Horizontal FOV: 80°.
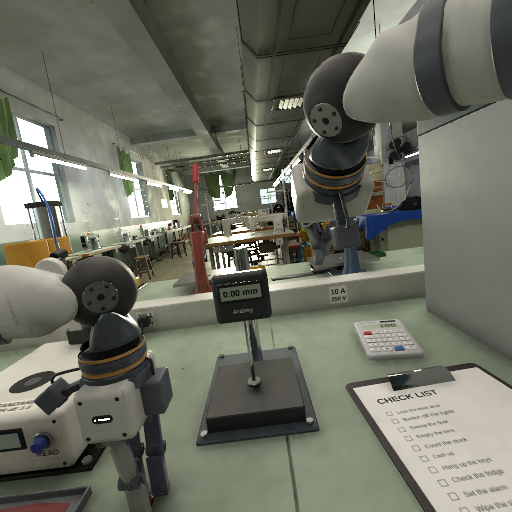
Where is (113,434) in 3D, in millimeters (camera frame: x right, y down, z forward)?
(-131, 164, 279)

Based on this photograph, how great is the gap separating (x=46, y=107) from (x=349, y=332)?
6496 mm

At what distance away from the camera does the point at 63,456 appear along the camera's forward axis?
0.392m

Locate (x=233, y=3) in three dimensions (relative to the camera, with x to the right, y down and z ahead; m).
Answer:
(-0.275, -3.086, 3.719)

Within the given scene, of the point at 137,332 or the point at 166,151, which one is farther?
the point at 166,151

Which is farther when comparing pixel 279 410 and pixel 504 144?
pixel 504 144

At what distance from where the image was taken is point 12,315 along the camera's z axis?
0.245m

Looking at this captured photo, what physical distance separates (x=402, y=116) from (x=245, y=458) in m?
0.410

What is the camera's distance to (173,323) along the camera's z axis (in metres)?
0.868

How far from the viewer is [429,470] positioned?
33.0 cm

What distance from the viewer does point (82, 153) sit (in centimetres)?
615.9

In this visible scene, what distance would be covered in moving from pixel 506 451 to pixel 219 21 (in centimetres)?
502.6

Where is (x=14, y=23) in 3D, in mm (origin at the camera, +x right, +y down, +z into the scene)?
(-2823, -2717, 3556)

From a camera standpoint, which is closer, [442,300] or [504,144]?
[504,144]

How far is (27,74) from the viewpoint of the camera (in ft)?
15.399

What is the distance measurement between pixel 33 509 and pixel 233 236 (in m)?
4.046

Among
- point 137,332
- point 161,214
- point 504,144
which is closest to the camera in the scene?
point 137,332

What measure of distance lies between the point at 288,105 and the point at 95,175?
4586 millimetres

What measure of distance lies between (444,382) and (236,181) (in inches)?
699.93

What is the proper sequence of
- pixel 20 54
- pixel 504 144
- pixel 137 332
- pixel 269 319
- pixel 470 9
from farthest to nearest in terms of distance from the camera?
pixel 20 54 > pixel 269 319 > pixel 504 144 > pixel 137 332 > pixel 470 9

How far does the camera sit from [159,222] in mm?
10487

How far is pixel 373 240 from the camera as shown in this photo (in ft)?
17.697

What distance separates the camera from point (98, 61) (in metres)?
4.598
